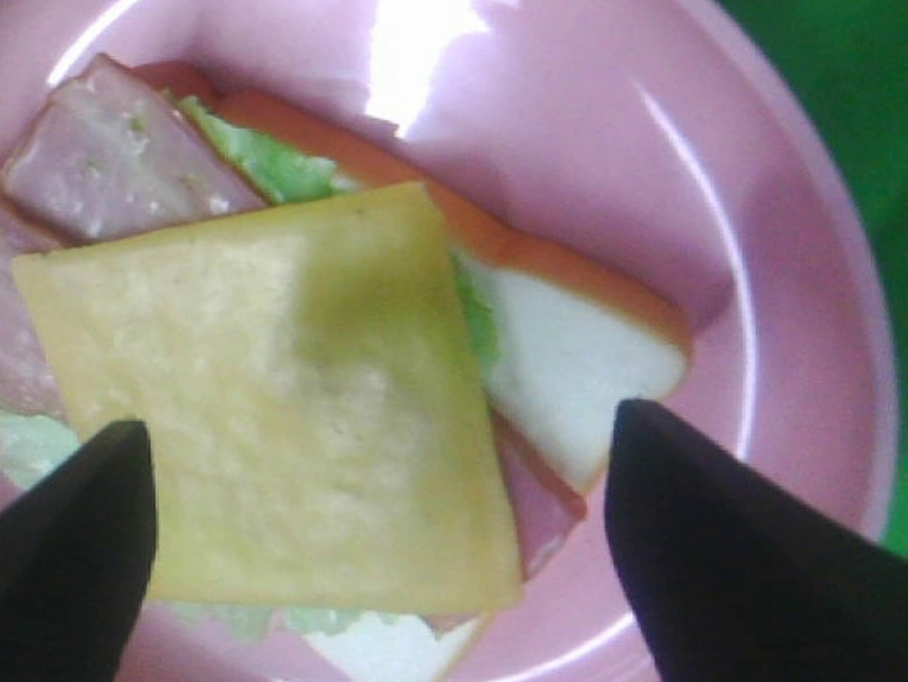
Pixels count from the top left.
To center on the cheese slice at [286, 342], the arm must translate left.
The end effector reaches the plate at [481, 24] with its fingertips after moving two centimetres right, six centimetres up and six centimetres forward.
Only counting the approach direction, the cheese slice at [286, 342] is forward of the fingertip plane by four centimetres.
